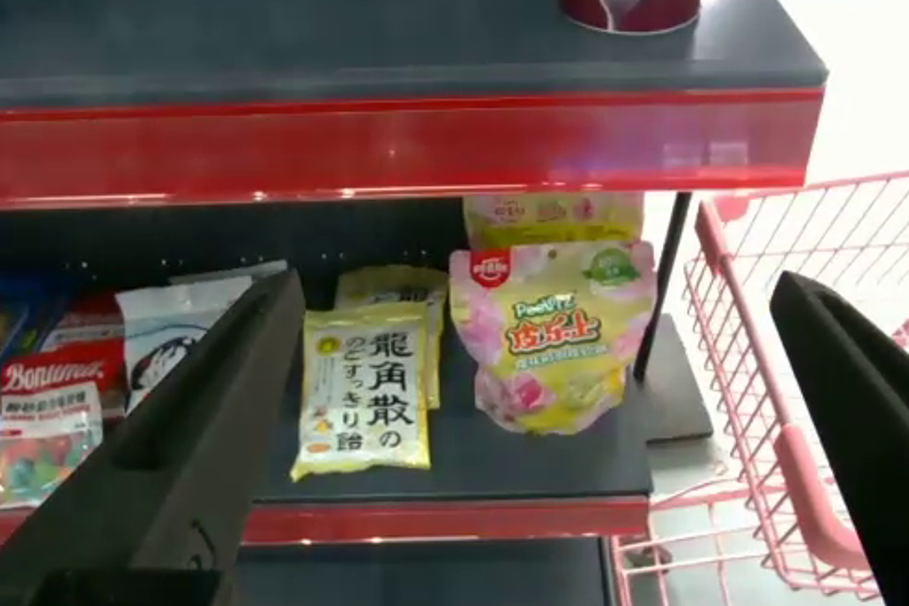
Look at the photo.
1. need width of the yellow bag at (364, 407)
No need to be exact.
Probably around 12 centimeters.
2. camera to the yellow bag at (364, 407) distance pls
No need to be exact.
The camera is 61 centimeters from the yellow bag at (364, 407).
